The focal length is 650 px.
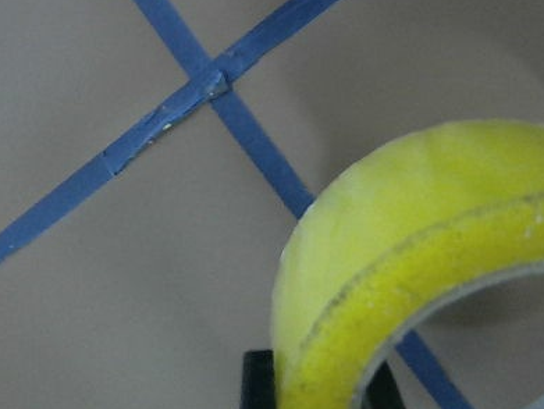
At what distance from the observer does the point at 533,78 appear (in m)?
0.208

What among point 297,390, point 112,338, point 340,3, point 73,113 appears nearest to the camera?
point 297,390

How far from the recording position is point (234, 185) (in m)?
0.231

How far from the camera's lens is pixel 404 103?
0.215m

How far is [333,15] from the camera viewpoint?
21.0 centimetres

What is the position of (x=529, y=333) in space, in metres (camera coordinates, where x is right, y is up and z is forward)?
(0.091, -0.045, 0.232)

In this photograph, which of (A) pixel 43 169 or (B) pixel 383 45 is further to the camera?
(A) pixel 43 169

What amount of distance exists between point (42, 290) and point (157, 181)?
6.6 cm

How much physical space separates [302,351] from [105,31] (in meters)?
0.141

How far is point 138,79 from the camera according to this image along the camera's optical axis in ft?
0.737

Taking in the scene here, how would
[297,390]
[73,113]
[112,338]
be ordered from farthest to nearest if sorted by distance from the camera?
[112,338]
[73,113]
[297,390]

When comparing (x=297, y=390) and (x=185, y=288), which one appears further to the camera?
(x=185, y=288)

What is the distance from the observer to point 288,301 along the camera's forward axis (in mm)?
152

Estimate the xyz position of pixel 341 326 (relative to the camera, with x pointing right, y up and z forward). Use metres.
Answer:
(0.014, -0.024, 0.129)

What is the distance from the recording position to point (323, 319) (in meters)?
0.130

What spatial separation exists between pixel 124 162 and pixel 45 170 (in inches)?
1.23

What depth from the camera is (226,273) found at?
9.52 inches

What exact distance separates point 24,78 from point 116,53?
3.6 centimetres

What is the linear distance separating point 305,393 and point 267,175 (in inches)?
4.14

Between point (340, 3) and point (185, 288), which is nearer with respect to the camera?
point (340, 3)

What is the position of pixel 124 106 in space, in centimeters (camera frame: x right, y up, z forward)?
(-5.2, 3.5, 22.8)

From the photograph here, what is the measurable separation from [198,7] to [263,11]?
2.2 cm

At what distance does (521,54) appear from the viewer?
0.677 ft
